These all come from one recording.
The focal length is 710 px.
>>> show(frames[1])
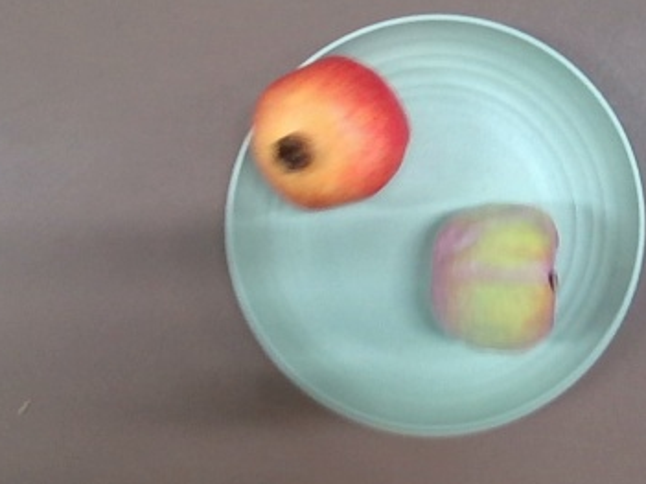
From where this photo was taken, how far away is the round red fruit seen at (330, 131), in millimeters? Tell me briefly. It's 321 millimetres away.
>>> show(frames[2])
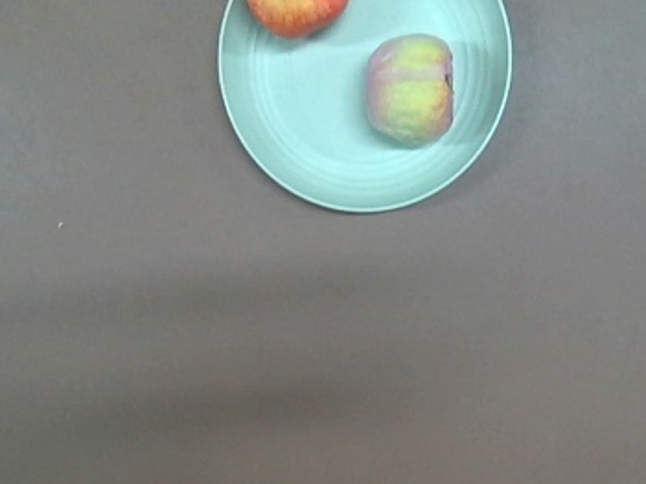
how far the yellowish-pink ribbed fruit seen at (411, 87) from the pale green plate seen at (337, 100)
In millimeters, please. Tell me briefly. The distance is about 91 millimetres.
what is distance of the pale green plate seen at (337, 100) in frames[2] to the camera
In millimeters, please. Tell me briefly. About 588 millimetres.
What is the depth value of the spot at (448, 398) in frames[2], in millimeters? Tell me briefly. The spot at (448, 398) in frames[2] sits about 605 millimetres away.
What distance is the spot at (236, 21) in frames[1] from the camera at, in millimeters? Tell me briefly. Maybe 419 millimetres.
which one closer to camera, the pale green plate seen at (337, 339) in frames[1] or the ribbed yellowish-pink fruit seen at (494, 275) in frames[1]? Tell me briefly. I'd say the ribbed yellowish-pink fruit.
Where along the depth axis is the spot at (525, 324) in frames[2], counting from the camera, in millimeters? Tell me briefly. The spot at (525, 324) in frames[2] sits about 590 millimetres away.
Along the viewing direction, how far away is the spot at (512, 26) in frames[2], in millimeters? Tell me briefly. It's 569 millimetres away.
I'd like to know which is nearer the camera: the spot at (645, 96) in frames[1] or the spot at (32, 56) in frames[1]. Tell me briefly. The closer one is the spot at (645, 96) in frames[1].
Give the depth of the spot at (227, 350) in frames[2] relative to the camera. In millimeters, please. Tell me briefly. The camera is 623 millimetres from the spot at (227, 350) in frames[2].
